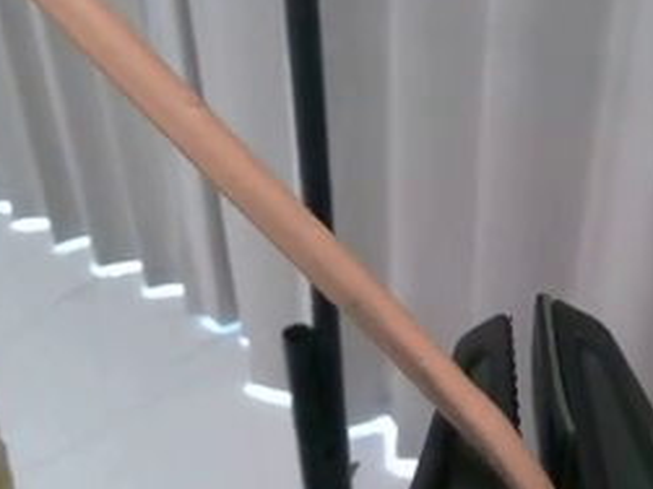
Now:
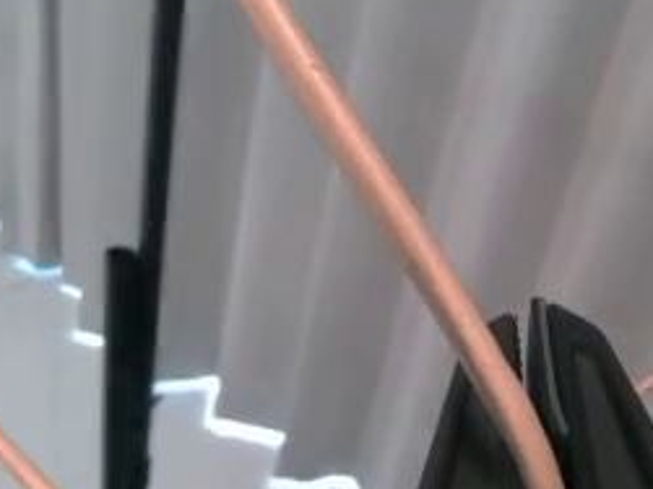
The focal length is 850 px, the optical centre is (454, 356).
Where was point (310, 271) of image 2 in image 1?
[480, 293]
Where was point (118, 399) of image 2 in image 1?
[316, 470]
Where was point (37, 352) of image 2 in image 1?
[232, 407]
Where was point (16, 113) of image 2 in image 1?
[180, 183]
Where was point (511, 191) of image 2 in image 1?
out of view
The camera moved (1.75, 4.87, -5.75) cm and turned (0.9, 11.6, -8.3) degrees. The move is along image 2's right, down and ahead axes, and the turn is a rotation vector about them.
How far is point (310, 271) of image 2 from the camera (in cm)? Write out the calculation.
Same point in image 1: (480, 293)
Lens distortion: small
Without the rotation = (480, 293) rotated by (-0.9, -11.6, 8.3) degrees = (315, 298)
Parallax in y = 298 − 271 = 27 px
Pixels from centre = 298 − 356 = -58 px
Depth = (focal length × move down − pixels from centre × move ahead) / parallax = (850 × 4.87 − (-58) × (-5.75)) / 27 = (4139.5 − 333.5) / 27 = 3806 / 27 = 141.0 cm
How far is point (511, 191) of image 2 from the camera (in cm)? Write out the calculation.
Same point in image 1: out of view, so can't triangulate
Estimated depth ≈ 114.2 cm
